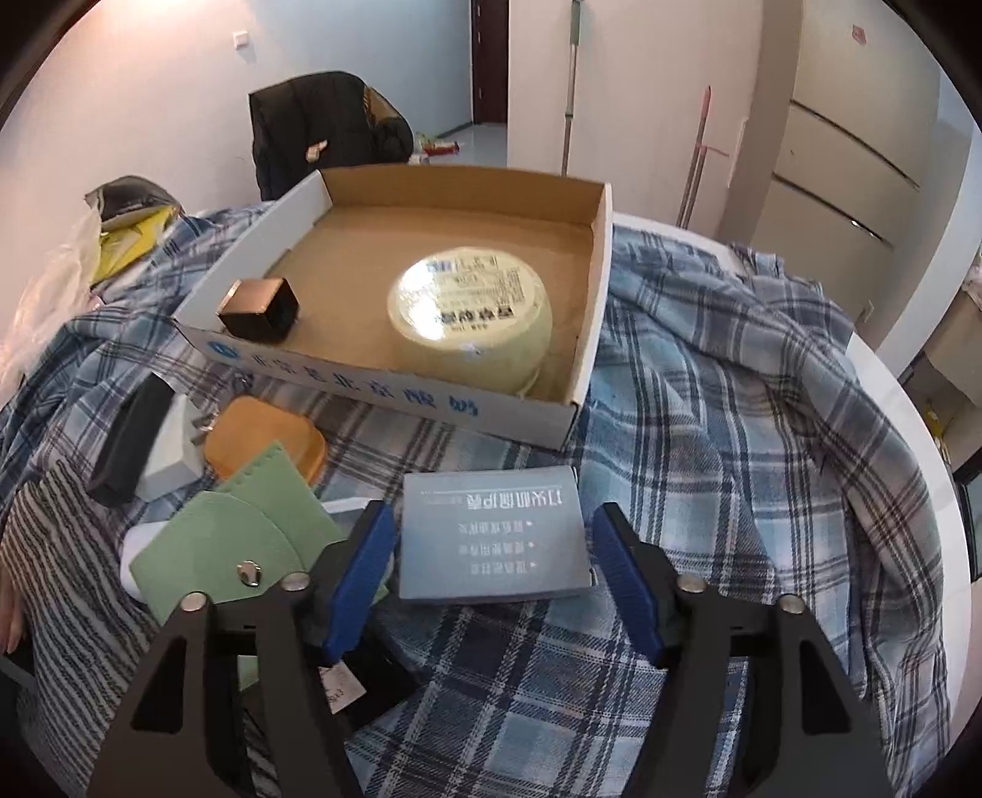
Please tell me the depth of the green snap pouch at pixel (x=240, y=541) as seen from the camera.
4.2 in
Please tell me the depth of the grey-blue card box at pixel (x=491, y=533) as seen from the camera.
4.7 in
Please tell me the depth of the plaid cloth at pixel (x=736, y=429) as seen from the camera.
6.5 in
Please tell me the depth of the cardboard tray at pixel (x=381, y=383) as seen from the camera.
5.9 in
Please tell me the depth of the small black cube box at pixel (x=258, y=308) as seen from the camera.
6.9 in
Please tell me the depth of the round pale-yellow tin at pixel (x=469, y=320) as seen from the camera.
5.5 in
